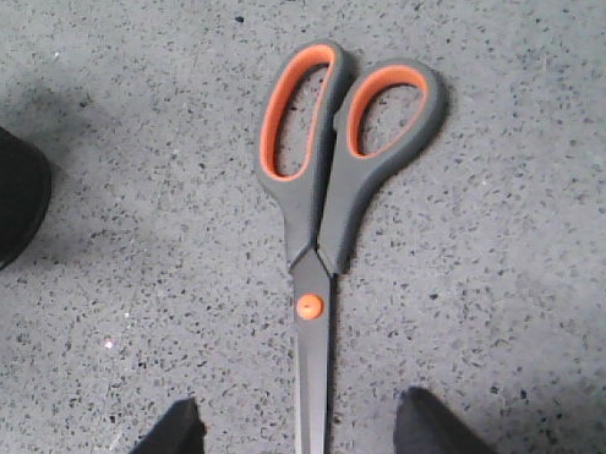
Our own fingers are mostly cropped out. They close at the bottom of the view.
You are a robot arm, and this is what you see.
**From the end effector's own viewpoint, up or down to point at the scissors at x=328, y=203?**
up

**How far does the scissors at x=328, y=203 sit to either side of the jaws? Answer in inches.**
right 0.5

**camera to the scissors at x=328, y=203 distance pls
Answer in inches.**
9.4

